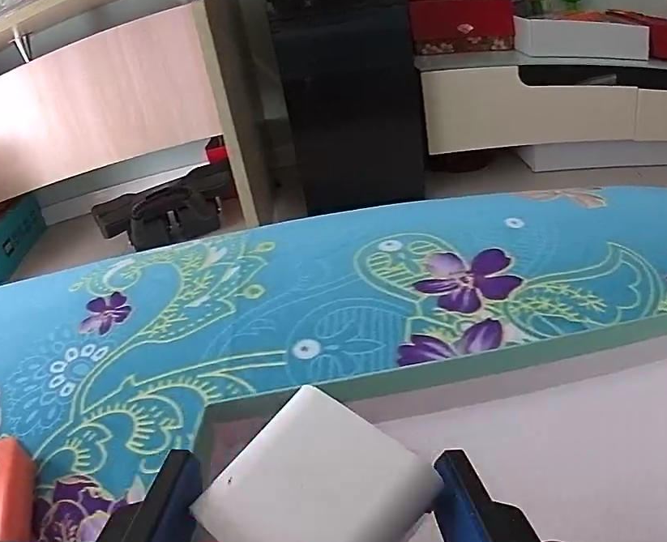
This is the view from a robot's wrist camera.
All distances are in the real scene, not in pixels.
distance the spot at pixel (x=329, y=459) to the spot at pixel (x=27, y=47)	1519 millimeters
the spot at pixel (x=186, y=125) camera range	1324 millimeters
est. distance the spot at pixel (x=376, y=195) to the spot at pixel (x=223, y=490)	1219 millimeters
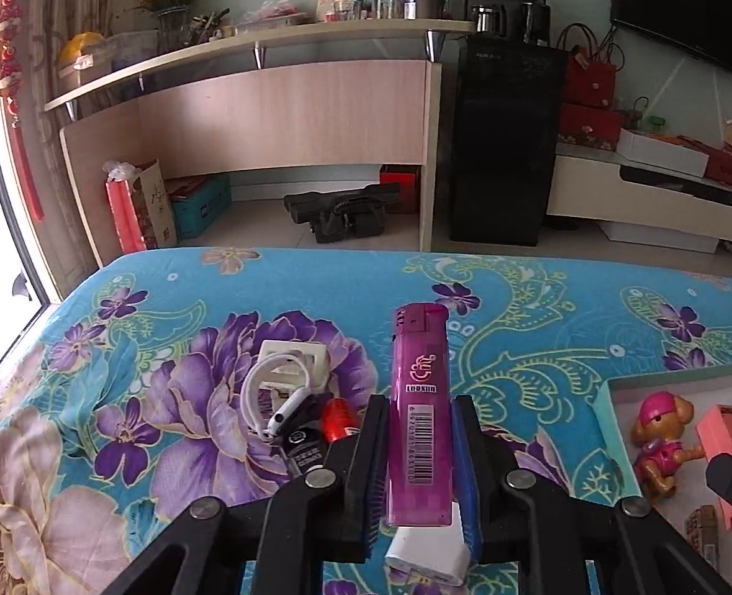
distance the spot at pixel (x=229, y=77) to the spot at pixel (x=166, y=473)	1401 millimeters
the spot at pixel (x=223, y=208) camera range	1603 millimeters
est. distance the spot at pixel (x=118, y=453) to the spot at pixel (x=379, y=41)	1528 millimeters
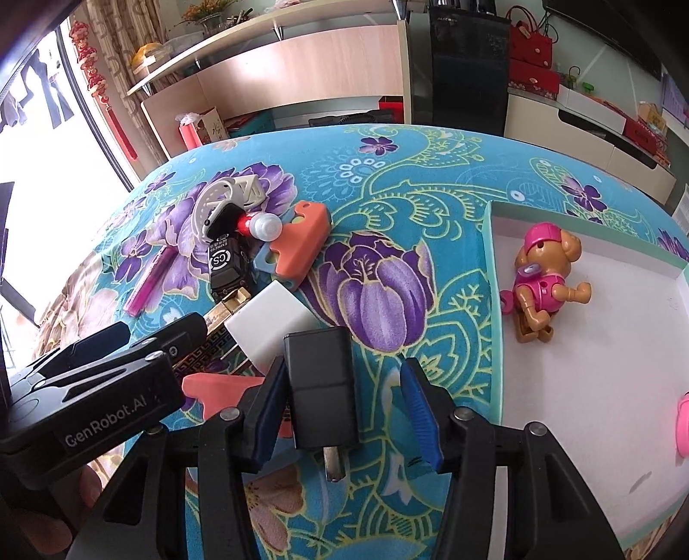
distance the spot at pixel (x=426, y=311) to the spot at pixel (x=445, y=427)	92 millimeters
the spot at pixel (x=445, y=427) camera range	69 millimeters
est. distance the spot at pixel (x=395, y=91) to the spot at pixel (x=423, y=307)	1312 millimeters
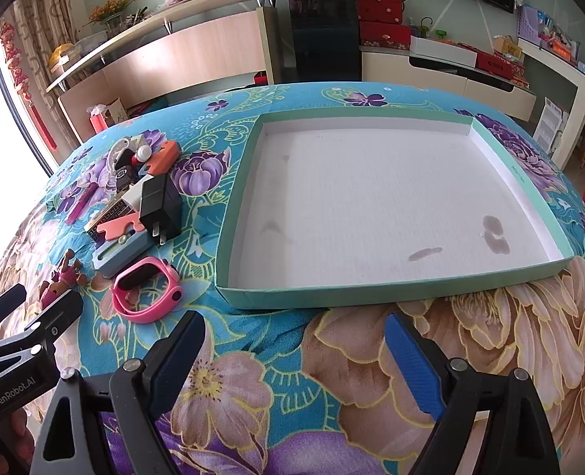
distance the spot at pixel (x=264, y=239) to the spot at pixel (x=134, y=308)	121 millimeters
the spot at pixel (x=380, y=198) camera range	203 millimeters
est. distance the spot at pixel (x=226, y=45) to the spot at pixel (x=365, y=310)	1511 millimeters
